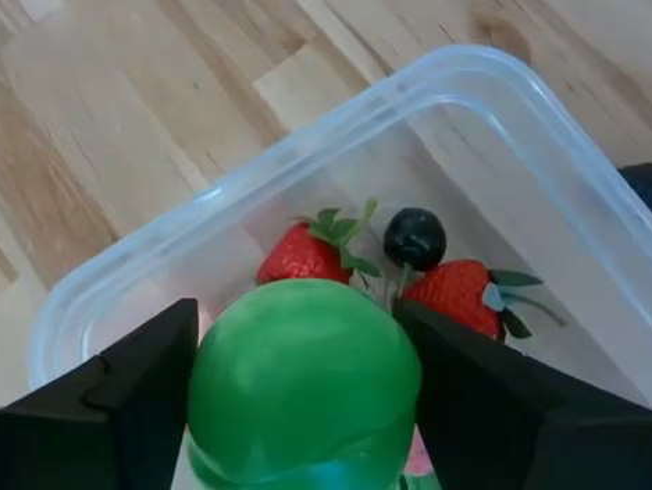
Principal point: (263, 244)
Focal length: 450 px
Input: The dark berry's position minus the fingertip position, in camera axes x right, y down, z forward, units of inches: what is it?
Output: [1.9, -0.8, 2.4]
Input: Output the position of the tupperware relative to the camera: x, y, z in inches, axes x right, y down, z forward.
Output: [4.5, -3.0, 8.0]
